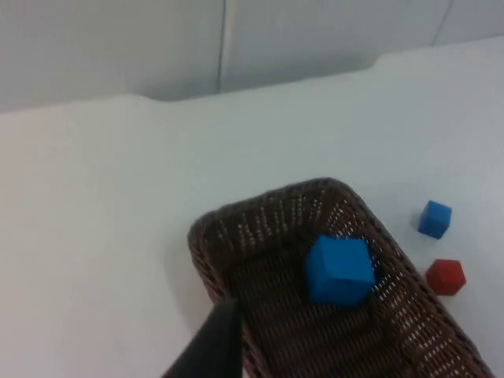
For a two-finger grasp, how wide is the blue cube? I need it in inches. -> 2.9
